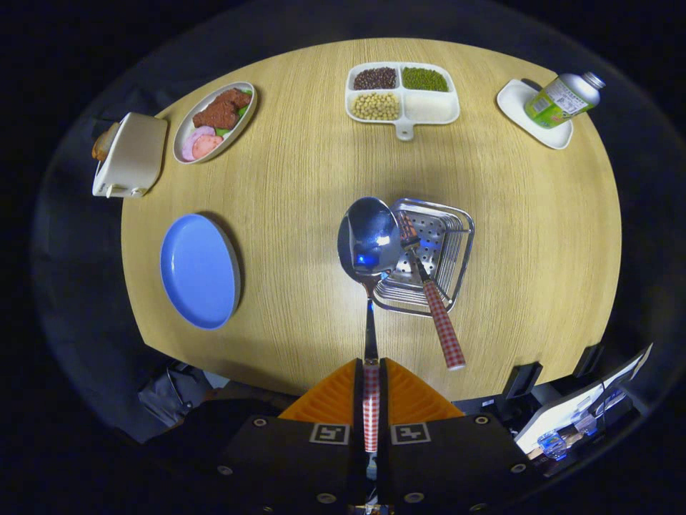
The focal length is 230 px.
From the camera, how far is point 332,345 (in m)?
0.317

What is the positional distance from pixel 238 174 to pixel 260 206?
83 mm

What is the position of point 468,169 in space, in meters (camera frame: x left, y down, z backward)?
(-0.155, -0.131, -0.248)

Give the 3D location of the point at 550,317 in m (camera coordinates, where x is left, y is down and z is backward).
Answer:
(-0.303, 0.099, -0.233)

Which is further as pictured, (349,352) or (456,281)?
(349,352)

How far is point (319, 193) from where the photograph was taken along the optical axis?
0.299 meters

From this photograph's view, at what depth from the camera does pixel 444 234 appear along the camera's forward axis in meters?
0.256

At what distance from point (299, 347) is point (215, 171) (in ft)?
1.196

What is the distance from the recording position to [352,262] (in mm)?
148

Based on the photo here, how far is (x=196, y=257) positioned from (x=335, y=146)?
12.12 inches

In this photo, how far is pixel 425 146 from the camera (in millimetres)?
258

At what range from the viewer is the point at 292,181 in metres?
0.306

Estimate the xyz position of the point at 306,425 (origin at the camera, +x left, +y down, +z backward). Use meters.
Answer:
(0.016, 0.068, -0.062)

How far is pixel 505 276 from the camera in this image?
0.250m

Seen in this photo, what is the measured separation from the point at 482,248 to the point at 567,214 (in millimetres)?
161

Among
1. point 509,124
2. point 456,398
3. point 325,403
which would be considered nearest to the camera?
point 325,403

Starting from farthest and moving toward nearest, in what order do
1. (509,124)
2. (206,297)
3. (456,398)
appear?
1. (206,297)
2. (456,398)
3. (509,124)

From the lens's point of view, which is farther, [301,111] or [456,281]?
[301,111]

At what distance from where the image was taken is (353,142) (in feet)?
0.919

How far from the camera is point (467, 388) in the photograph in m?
0.273

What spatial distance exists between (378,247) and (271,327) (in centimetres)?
27.1

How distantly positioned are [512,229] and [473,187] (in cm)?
8.1

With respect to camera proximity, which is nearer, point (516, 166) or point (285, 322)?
point (516, 166)
